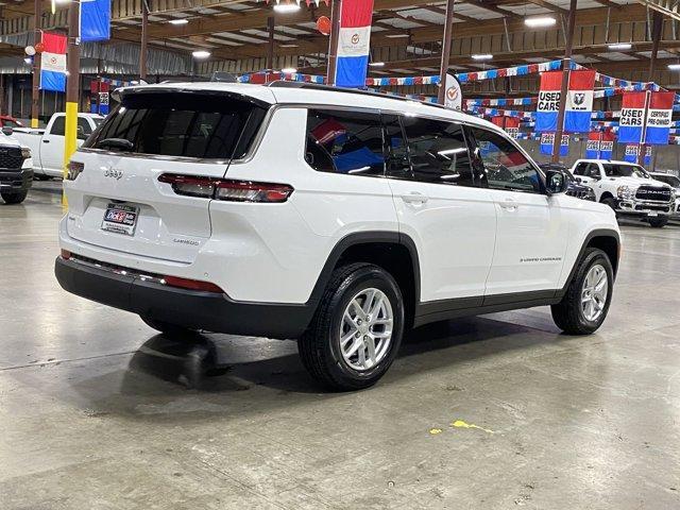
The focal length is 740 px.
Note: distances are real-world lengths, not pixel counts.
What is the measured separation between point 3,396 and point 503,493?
2.75 metres

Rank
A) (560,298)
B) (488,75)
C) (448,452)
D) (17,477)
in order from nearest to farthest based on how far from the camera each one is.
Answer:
(17,477) < (448,452) < (560,298) < (488,75)

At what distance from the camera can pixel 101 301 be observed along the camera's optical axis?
4.32 metres

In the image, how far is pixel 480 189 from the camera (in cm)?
531

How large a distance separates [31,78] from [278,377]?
53848 mm

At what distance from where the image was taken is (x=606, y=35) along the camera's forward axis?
2494cm

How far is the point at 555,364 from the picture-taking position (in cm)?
564

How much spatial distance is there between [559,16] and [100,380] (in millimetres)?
24788

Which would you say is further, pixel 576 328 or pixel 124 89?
pixel 576 328

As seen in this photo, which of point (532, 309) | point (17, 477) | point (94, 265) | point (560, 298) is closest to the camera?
point (17, 477)

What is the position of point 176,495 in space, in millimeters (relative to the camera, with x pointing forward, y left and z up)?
(3055, 676, -997)

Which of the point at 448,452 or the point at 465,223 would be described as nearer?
the point at 448,452

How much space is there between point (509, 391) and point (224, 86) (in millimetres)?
2660

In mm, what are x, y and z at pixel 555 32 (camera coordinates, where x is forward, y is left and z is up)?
(26859, -7839, 8110)

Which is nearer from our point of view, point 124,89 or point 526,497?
point 526,497

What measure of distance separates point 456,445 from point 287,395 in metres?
1.12

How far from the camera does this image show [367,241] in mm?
4418

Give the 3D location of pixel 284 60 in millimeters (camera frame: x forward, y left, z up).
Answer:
(39094, 2958, 10339)

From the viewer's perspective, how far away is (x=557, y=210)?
19.9ft

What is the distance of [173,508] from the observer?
2951 mm

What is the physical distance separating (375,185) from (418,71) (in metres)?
37.5

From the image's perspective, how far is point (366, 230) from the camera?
4391mm

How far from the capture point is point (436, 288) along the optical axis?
16.5 feet
